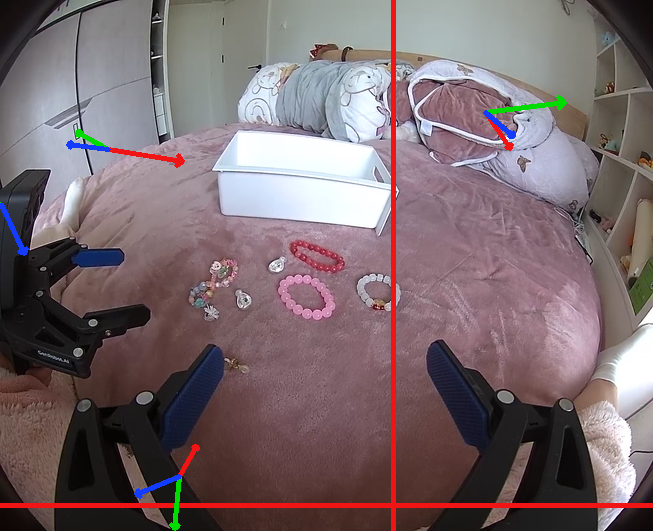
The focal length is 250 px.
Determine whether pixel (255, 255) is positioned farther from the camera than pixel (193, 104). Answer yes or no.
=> no
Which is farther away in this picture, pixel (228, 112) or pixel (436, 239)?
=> pixel (228, 112)
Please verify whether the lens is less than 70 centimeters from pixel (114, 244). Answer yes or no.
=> yes
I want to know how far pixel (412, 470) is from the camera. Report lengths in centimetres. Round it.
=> 16 centimeters
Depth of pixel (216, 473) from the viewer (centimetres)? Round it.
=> 15 centimeters
